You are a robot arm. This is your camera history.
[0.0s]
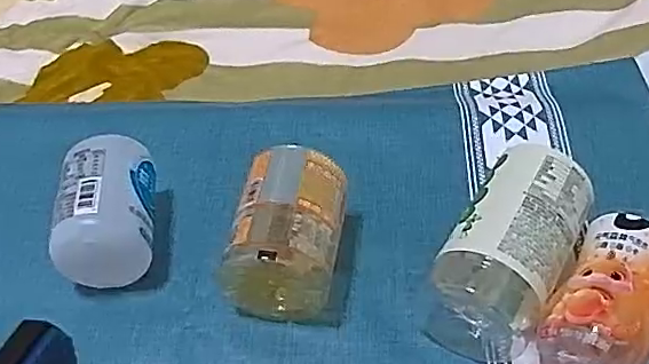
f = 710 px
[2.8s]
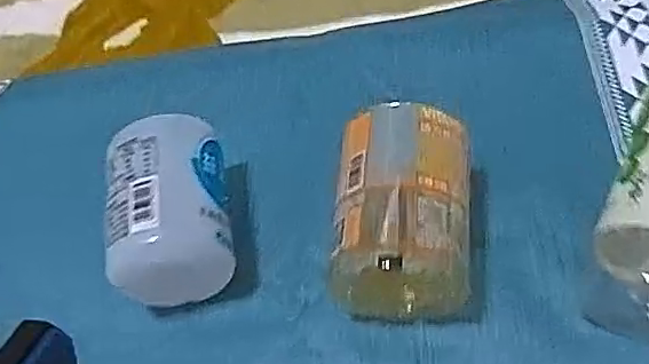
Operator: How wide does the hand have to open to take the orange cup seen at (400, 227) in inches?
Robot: 2.2
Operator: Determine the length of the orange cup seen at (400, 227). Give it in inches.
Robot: 3.8
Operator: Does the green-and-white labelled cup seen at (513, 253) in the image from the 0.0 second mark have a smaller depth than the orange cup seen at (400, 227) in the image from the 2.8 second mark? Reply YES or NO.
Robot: NO
